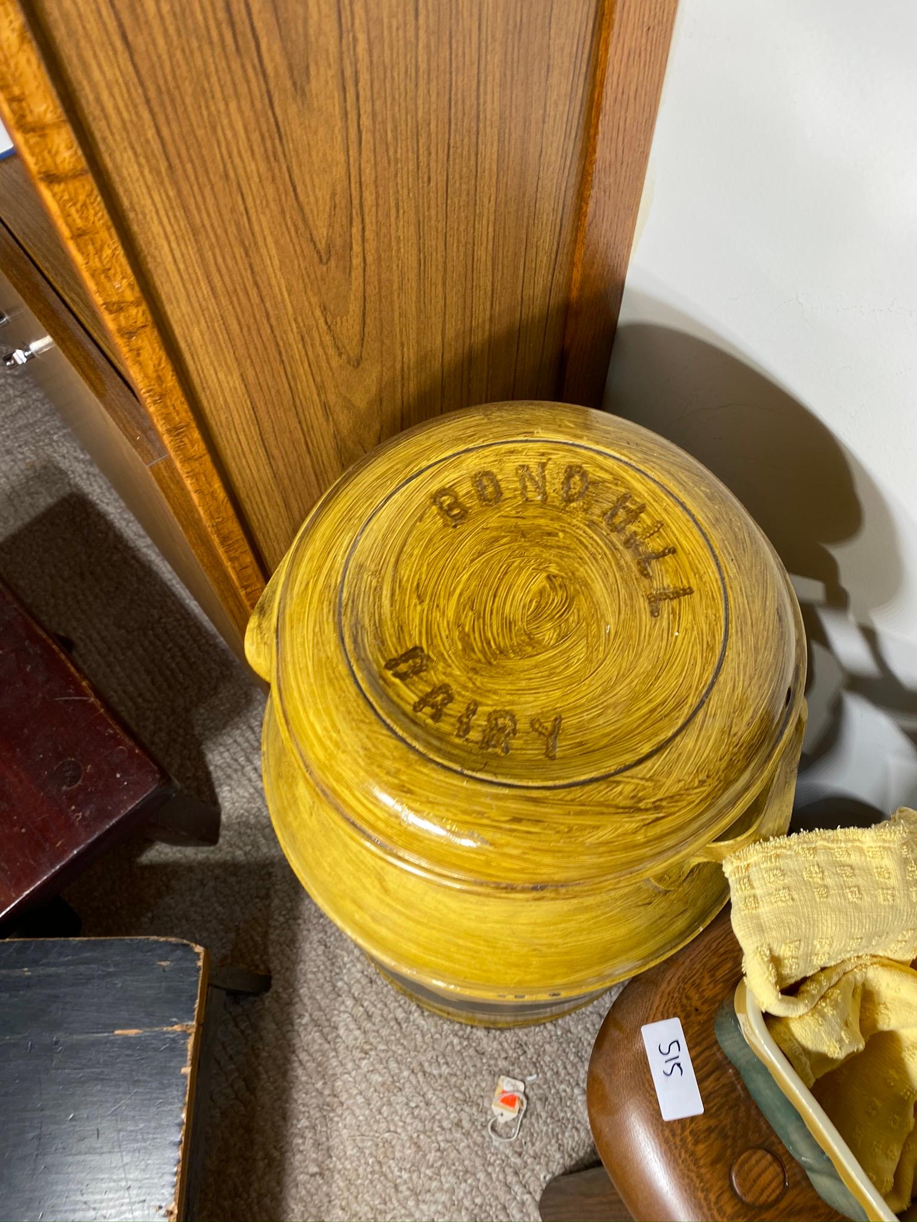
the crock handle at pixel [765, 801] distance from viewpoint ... 67 cm
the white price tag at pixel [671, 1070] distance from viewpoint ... 74 cm
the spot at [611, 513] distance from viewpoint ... 69 cm
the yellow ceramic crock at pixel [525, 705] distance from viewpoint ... 63 cm
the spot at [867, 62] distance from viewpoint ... 63 cm
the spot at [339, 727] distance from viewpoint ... 63 cm
